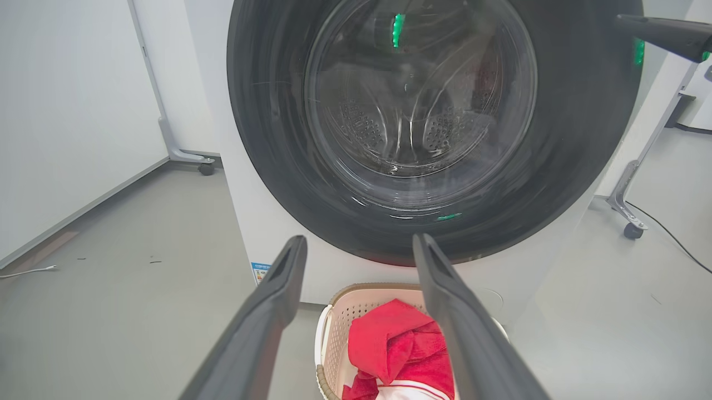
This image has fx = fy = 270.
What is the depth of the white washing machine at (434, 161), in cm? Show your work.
Real span ≈ 51.5 cm
Edges: (223, 161), (607, 161)
Apparent span = 607 - 223 = 384 px
Depth = focal length × real span / apparent span = 270 × 51.5 / 384 = 36.2 cm
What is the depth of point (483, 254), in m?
0.415
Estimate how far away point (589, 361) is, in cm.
53.0
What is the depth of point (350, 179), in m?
0.429
